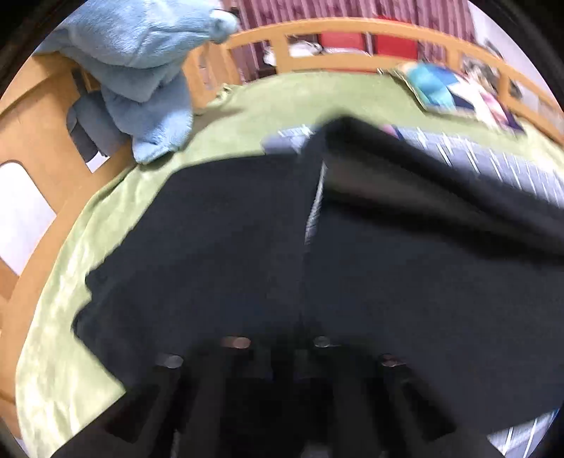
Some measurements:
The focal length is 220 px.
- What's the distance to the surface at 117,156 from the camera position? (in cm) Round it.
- It's roughly 34 centimetres from the lens.
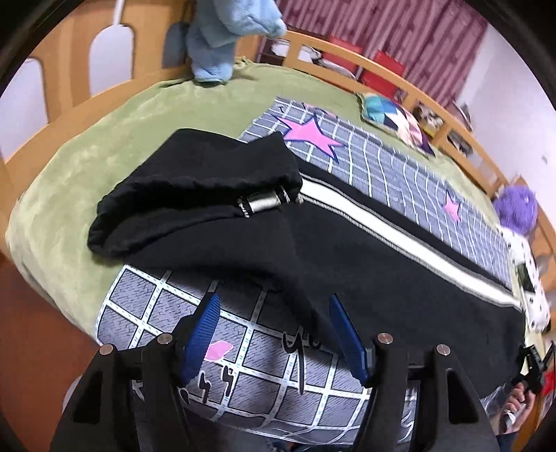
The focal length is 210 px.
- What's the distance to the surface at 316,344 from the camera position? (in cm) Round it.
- It's roughly 18 centimetres from the lens.
